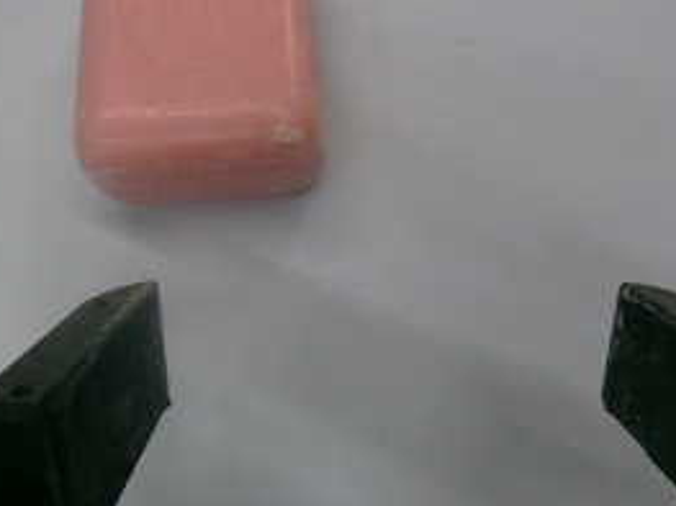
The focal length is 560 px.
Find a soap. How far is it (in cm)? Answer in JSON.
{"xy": [199, 83], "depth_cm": 11.6}
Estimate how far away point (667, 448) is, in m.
0.081
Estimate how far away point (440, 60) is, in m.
0.149
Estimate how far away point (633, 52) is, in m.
0.149
